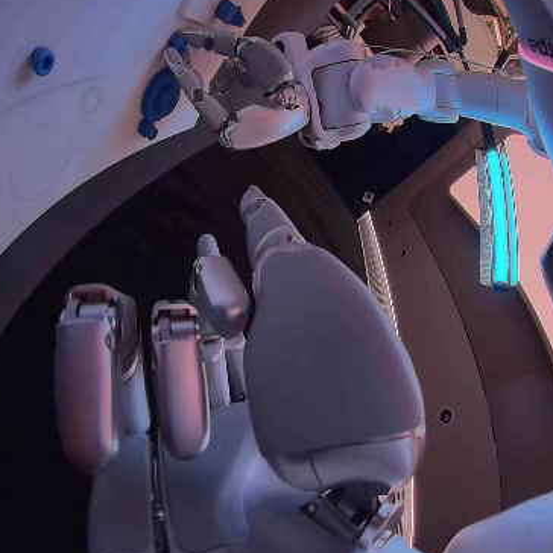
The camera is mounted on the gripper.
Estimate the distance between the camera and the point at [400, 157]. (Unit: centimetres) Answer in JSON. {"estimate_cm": 253}
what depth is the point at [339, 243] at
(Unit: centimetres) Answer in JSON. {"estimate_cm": 200}
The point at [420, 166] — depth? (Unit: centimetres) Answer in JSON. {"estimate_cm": 251}
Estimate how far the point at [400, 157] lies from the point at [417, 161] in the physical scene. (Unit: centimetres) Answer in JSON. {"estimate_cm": 28}
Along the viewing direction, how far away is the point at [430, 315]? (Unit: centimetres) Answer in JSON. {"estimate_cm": 166}
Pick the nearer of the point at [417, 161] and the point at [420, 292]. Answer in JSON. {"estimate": "point at [420, 292]"}
